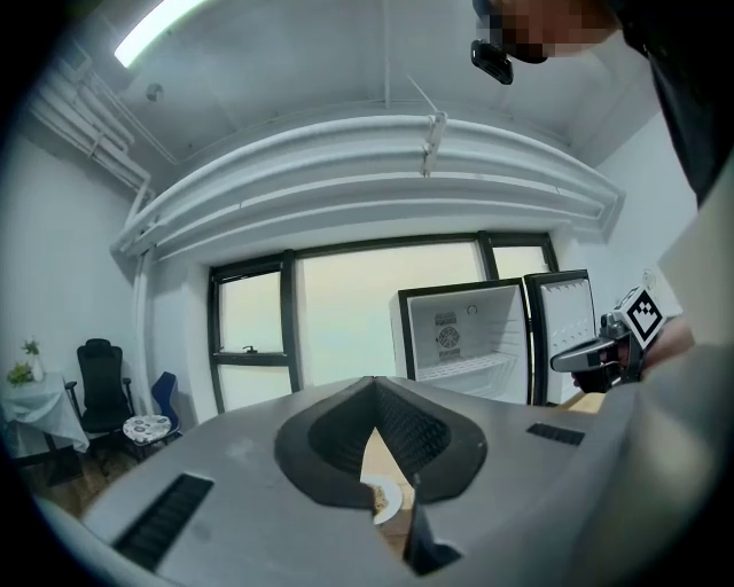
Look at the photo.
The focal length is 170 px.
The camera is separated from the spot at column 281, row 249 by 1.32 m.
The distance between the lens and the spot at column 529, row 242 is 1.30 m.
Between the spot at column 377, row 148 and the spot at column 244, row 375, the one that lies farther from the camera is the spot at column 244, row 375.
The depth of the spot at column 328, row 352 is 1.28 m.
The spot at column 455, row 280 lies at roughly 1.32 m from the camera.
